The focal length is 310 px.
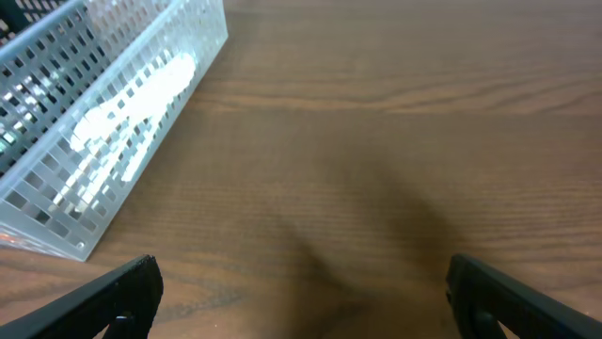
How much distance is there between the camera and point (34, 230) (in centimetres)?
17.8

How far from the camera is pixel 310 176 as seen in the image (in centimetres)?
26.0

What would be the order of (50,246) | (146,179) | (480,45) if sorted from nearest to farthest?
(50,246) < (146,179) < (480,45)

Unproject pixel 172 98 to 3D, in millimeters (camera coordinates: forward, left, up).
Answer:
(304, 126, 70)

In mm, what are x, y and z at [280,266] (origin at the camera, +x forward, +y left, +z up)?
(214, 12, -69)

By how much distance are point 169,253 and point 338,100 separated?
0.696 feet

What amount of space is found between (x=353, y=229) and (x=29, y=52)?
1.064 ft

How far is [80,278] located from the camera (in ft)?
0.71

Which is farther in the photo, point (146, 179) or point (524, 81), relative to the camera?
point (524, 81)

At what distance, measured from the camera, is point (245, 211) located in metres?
0.24

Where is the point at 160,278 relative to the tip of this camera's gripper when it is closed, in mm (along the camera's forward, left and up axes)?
(4, 45, -1)

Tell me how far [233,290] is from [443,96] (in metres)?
0.27

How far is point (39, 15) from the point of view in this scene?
0.35 meters

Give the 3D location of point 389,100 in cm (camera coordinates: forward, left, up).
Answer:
(31.2, -9.4, 7.0)

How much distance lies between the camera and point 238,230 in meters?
0.23

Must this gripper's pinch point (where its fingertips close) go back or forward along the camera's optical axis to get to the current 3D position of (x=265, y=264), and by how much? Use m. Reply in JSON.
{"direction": "forward", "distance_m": 0.121}

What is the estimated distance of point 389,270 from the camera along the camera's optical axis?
20.8 centimetres

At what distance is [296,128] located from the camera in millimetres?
296

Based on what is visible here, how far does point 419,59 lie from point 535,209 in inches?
7.98

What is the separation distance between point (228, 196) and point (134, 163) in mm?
88

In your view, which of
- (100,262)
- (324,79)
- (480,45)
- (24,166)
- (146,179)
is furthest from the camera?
(480,45)

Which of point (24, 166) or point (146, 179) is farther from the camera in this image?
point (146, 179)

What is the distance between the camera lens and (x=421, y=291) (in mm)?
199

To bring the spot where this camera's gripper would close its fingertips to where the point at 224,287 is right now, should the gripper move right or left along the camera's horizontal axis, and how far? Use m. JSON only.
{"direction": "left", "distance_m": 0.050}

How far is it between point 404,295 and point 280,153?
150 millimetres

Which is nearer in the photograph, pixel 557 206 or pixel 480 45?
pixel 557 206

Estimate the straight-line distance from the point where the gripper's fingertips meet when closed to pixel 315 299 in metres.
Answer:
0.12
